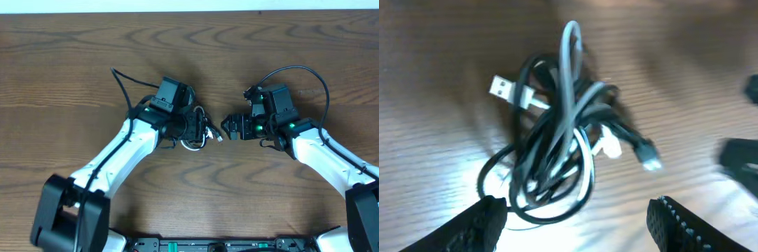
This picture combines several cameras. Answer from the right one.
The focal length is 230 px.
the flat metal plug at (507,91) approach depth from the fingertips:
74 millimetres.
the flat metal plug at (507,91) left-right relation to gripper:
Left.
